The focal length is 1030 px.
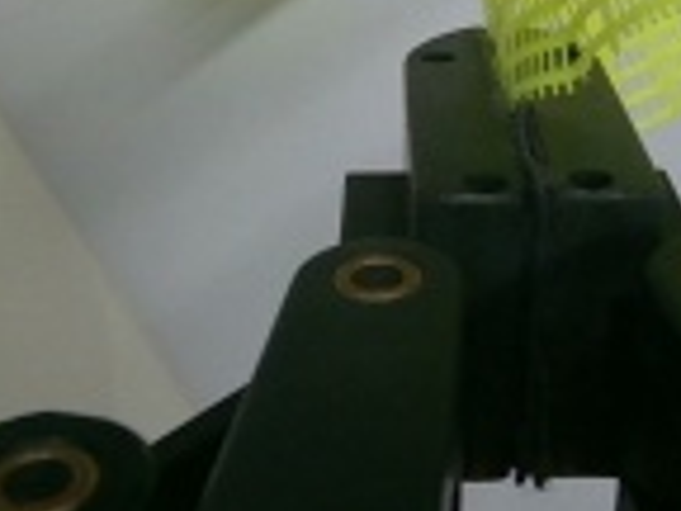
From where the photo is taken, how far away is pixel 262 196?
0.780 feet

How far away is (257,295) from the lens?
237mm

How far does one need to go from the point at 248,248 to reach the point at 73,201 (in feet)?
0.133

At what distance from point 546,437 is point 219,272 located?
0.153 meters

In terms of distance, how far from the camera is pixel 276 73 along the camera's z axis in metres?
0.239

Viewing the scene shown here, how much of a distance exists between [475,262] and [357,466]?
3.0 centimetres

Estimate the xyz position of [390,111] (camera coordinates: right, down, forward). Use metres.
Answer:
(0.012, -0.034, 0.240)

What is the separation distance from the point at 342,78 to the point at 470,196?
15.7 cm

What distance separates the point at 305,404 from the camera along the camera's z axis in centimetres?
6.8

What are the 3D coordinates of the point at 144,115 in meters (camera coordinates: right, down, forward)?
(-0.044, -0.032, 0.237)

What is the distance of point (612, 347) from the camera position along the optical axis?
0.088m

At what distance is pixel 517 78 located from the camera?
0.104 meters

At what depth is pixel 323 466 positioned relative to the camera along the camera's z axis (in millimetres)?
63

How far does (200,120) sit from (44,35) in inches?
1.60

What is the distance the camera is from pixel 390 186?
10.1cm

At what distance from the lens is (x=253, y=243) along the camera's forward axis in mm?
237

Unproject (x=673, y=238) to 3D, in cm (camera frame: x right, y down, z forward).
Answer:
(2.8, -0.1, 8.5)
